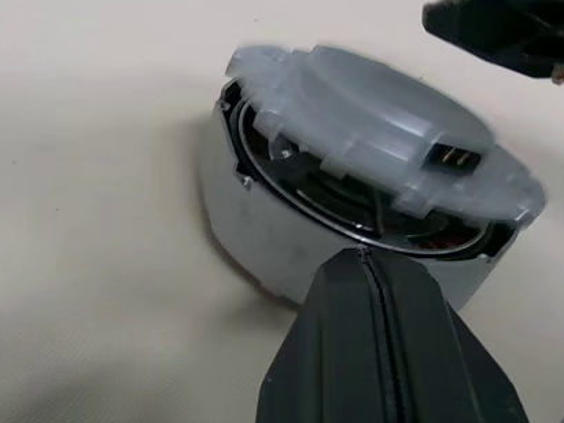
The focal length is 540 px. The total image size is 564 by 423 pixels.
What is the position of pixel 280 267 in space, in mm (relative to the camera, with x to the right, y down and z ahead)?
(0, 13, 124)

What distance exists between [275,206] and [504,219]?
0.179 feet

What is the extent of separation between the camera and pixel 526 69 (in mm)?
127

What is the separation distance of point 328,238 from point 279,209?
0.013 meters

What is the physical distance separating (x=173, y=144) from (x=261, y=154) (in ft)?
0.167

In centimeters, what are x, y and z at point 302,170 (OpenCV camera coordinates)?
(0.5, -0.9, 12.4)

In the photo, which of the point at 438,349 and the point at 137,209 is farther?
the point at 137,209

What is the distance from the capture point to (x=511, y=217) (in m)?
0.126

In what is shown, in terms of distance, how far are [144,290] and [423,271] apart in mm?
70

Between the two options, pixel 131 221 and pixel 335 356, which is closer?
pixel 335 356

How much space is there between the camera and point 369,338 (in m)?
0.065

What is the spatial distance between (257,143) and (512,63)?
0.064 meters

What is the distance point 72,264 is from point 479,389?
9.5 centimetres

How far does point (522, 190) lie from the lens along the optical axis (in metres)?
0.132

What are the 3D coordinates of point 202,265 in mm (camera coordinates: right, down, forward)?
(-20, 13, 137)

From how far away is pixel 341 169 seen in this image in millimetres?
121

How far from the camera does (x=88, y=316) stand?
0.116 metres

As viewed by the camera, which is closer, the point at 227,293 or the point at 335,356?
the point at 335,356

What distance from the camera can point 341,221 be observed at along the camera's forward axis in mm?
119

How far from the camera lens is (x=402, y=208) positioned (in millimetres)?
120

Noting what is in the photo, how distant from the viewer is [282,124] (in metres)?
0.126
